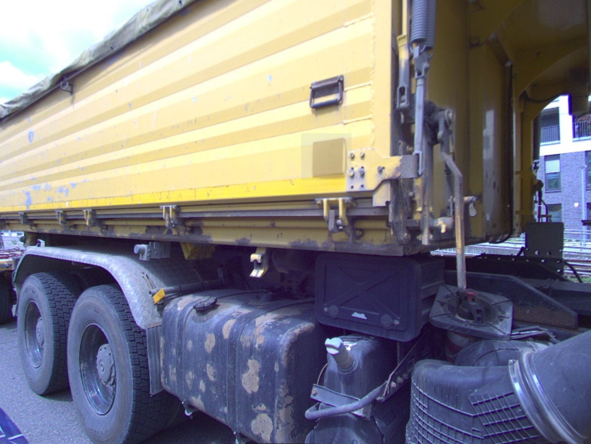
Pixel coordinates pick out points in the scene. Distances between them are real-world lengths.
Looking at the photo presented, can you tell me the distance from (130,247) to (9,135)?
191cm

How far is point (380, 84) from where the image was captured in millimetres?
1157

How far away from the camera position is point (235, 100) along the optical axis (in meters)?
1.50

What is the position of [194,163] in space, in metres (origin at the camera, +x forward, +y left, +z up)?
(1.92, 0.54, 0.30)

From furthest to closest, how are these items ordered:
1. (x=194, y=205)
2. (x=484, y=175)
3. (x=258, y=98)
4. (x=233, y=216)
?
(x=194, y=205), (x=233, y=216), (x=258, y=98), (x=484, y=175)

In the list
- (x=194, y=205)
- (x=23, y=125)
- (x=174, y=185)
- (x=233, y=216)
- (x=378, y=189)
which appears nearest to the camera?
(x=378, y=189)

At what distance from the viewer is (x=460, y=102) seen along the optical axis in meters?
1.30

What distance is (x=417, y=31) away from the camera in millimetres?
1050

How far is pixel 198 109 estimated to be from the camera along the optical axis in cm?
156

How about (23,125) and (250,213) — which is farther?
(23,125)

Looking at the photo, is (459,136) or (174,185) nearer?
(459,136)

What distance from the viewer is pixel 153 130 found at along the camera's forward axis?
1589mm

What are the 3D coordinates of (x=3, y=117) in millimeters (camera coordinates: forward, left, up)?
(3735, 3078, 1072)

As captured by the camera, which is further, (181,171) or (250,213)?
(181,171)

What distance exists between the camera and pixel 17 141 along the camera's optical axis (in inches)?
129

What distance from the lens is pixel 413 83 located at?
3.49ft

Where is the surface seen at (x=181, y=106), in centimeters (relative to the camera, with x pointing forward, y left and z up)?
(156, 49, 48)

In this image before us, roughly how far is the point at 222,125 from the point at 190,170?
282mm

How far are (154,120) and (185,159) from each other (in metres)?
0.34

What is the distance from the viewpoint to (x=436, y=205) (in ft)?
3.41

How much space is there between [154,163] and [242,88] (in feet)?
1.68

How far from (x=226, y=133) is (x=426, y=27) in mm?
1099

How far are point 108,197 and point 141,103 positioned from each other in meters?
0.89
